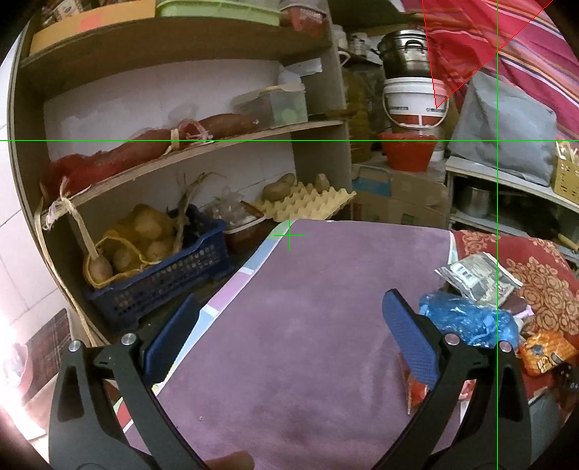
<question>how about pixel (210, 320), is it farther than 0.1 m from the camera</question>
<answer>yes</answer>
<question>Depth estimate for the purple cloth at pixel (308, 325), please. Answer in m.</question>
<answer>Around 0.263 m.</answer>
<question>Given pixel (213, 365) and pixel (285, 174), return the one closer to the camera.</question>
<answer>Should be pixel (213, 365).</answer>
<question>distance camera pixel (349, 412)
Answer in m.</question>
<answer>About 0.154 m.</answer>
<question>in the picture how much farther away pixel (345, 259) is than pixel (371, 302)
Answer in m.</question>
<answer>It's 0.092 m farther away.</answer>
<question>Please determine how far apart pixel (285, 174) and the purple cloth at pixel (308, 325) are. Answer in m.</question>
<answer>About 0.735 m apart.</answer>
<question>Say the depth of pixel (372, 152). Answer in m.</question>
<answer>I'd estimate 0.998 m.</answer>
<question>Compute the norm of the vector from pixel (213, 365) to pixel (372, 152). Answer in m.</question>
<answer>Around 1.070 m, point to point.</answer>
